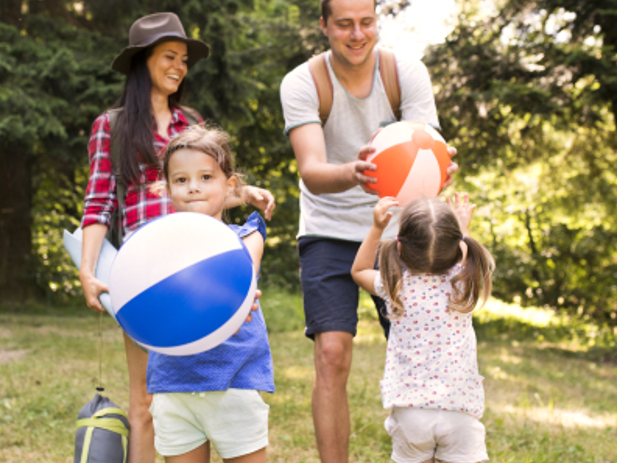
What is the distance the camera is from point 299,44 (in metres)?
9.74

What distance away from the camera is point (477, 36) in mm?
8558

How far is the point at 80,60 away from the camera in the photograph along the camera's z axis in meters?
10.1

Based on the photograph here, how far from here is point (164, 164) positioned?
7.98 ft

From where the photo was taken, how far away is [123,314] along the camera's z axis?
200cm

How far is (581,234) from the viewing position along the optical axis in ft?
43.8

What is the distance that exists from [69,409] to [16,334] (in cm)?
422

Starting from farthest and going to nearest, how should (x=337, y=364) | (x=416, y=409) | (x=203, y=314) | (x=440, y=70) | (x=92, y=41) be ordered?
(x=92, y=41) → (x=440, y=70) → (x=337, y=364) → (x=416, y=409) → (x=203, y=314)

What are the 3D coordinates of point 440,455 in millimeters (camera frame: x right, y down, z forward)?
(444, 761, 2544)

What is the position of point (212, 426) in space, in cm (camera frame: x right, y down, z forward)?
(-29, 59, 221)

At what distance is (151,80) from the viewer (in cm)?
289

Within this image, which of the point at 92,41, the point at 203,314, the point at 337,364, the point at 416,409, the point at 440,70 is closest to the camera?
the point at 203,314

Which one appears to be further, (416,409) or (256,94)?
(256,94)

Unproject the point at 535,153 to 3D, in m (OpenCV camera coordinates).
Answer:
(3.16, -1.10, 10.45)

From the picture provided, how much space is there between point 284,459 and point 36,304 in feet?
27.6

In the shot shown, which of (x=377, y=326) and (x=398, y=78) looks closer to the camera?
(x=398, y=78)

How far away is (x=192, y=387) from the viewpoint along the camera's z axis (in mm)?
2158

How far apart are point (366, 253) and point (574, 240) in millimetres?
11630

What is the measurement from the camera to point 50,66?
9.47 meters

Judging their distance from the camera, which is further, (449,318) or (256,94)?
(256,94)

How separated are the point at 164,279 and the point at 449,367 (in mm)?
1064

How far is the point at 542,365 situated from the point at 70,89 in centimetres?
697

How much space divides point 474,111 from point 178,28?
6360mm
